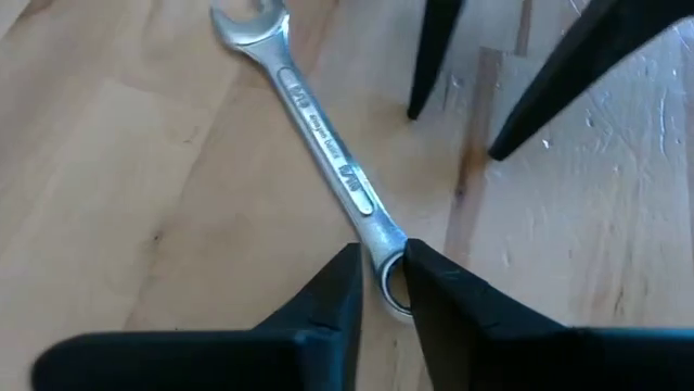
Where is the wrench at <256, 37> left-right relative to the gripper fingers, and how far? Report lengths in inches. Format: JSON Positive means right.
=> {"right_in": -1.8}
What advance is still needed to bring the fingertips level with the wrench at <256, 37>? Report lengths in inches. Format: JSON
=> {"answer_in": 1.8}
